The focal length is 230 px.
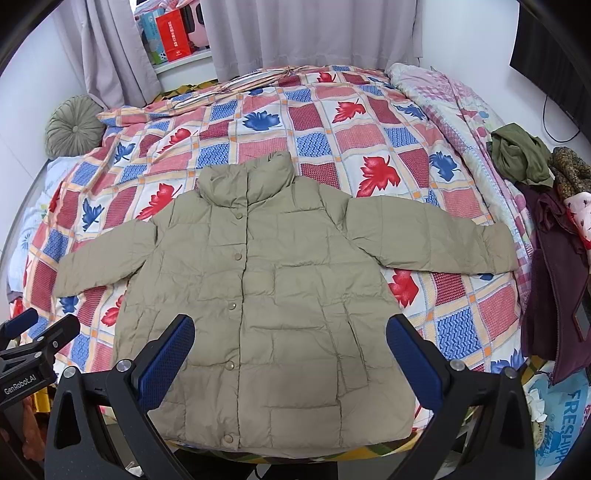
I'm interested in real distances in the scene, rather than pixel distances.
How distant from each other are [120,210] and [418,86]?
1232mm

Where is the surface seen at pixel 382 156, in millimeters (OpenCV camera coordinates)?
(251, -256, 533)

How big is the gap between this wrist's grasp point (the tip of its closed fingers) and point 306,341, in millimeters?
235

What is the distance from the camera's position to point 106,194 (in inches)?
22.40

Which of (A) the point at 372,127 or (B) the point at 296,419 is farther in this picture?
(A) the point at 372,127

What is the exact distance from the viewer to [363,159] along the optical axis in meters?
0.543

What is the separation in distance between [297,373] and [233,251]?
0.859 feet

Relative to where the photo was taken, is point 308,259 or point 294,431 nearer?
point 294,431

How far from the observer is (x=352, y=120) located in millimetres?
611

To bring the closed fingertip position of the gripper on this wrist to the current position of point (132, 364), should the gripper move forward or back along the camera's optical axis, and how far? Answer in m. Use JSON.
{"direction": "back", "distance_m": 0.063}

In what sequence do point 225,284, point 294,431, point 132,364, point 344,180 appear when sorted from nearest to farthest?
point 132,364
point 294,431
point 225,284
point 344,180

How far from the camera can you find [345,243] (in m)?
0.420

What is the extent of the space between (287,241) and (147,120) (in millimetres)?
848

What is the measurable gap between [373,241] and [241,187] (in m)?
0.309

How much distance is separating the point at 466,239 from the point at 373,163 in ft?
0.989

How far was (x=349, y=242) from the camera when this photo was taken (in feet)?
1.377

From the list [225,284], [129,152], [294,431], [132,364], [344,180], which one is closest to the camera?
[132,364]

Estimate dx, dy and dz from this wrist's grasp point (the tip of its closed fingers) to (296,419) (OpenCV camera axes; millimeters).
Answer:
(9, 205, 134)

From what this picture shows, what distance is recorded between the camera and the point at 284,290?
39.3 centimetres

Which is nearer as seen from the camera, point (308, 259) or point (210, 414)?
point (210, 414)

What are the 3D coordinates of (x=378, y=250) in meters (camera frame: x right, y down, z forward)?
(0.167, -0.004, 0.401)

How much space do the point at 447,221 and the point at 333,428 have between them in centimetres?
45.7

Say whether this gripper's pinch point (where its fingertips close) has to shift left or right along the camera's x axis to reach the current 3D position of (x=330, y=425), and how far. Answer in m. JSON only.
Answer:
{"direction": "right", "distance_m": 0.059}

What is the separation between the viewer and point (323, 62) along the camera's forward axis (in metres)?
0.807

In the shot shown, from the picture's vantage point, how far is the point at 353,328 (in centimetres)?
34.5

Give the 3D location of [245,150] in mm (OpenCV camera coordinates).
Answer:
(-128, -297, 610)

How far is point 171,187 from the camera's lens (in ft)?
1.897
